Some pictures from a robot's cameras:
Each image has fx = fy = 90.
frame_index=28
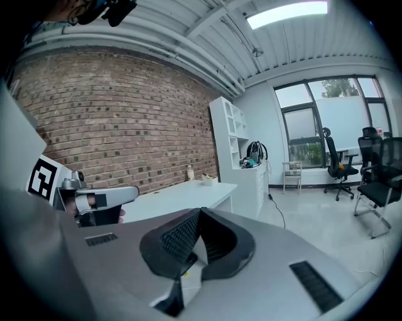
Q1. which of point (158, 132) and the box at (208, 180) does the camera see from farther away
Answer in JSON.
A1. {"answer": "point (158, 132)"}

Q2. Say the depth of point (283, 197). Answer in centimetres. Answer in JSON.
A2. {"answer_cm": 143.9}

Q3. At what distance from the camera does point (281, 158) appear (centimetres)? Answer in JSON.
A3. {"answer_cm": 179.9}

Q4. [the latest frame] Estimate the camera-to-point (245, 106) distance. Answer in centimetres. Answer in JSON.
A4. {"answer_cm": 215.9}

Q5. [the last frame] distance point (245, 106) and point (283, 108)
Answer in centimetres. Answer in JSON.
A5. {"answer_cm": 96.2}

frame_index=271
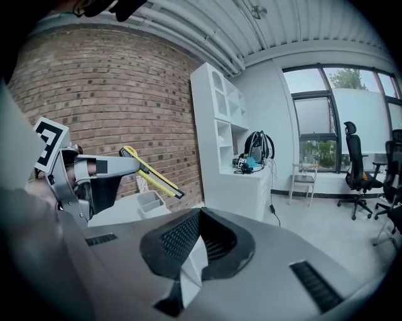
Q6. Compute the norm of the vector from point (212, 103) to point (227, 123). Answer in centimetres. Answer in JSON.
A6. {"answer_cm": 27.7}

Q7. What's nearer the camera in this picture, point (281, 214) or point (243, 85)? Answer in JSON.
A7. {"answer": "point (281, 214)"}

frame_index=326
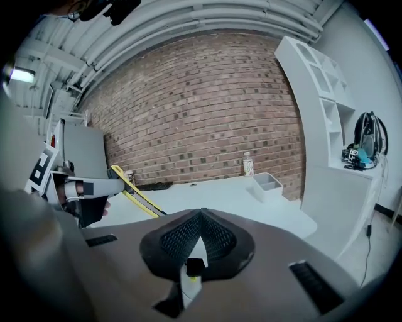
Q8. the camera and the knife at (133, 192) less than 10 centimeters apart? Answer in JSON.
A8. {"answer": false}

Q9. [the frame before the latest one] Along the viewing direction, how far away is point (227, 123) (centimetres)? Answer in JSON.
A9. {"answer_cm": 94.6}

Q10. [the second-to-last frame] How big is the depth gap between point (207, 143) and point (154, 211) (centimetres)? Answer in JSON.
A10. {"answer_cm": 59.1}

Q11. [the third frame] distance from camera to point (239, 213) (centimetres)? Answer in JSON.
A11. {"answer_cm": 30.3}

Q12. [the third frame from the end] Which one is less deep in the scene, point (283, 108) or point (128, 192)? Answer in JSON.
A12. {"answer": "point (128, 192)"}

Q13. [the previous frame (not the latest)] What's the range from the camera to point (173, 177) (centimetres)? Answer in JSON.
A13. {"answer_cm": 85.7}

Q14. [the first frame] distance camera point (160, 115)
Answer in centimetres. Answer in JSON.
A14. {"answer_cm": 94.7}

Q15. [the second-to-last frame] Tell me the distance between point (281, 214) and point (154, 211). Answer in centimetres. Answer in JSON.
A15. {"answer_cm": 156.6}

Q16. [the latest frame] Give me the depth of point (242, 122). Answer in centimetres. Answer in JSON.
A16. {"answer_cm": 69.6}

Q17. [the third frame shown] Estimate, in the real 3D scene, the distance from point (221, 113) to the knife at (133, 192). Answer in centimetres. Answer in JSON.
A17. {"answer_cm": 76.8}

